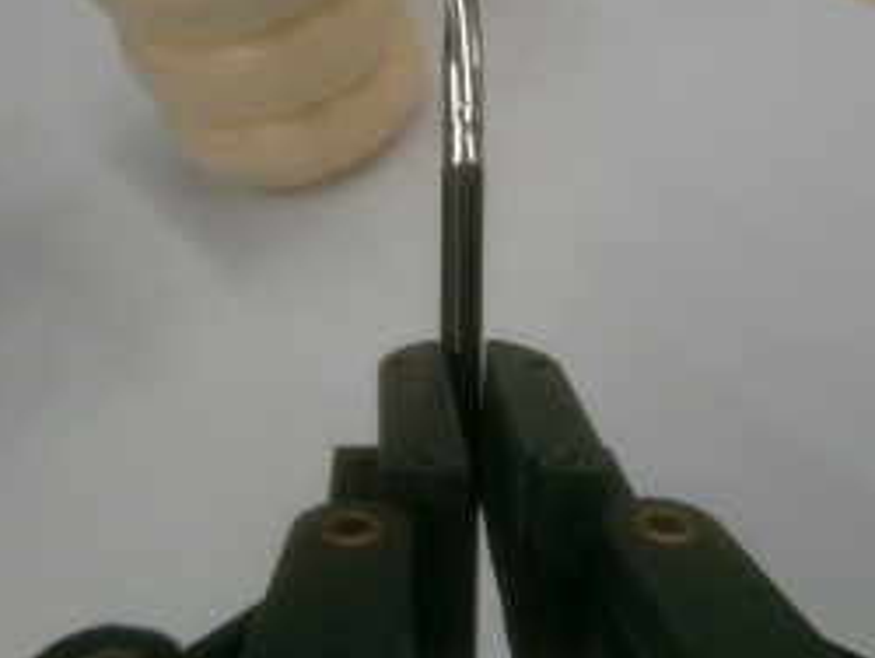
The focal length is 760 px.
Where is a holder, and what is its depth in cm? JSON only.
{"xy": [253, 54], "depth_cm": 23.3}
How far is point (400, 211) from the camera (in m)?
0.268
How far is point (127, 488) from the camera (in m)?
0.233
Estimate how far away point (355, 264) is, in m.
0.261
